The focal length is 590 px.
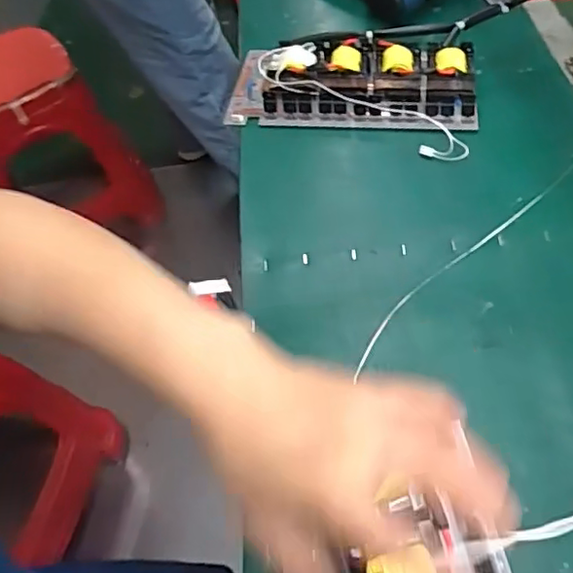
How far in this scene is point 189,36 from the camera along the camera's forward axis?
3.433 ft

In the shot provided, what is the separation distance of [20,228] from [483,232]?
1.246ft

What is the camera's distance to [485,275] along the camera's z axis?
1.714ft

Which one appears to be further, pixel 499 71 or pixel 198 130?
pixel 198 130

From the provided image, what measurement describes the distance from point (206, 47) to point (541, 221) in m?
0.786

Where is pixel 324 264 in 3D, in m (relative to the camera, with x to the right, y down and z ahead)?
(0.036, -0.026, 0.555)

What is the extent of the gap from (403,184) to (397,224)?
5.1 centimetres

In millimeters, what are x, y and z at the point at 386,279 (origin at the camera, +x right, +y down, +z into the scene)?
(91, -11, 539)

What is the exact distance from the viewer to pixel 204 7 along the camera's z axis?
1.072 metres

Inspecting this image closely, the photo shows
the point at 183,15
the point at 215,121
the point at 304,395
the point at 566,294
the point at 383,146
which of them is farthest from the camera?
the point at 215,121

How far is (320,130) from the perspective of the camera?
2.096 feet

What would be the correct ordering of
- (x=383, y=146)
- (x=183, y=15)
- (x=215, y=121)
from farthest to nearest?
(x=215, y=121), (x=183, y=15), (x=383, y=146)

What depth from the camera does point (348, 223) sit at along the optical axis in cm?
57.5

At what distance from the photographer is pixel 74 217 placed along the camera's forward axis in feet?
1.201

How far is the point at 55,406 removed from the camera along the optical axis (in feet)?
3.569

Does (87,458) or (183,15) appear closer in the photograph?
(183,15)

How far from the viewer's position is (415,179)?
58.6cm

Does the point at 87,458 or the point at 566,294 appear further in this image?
the point at 87,458

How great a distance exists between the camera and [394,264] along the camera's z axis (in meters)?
0.546

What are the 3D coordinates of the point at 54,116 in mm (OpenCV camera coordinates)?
(-467, -357, 1221)

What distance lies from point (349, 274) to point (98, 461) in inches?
34.25

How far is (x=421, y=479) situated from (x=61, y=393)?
96.8cm

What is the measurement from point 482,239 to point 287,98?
26.7 cm
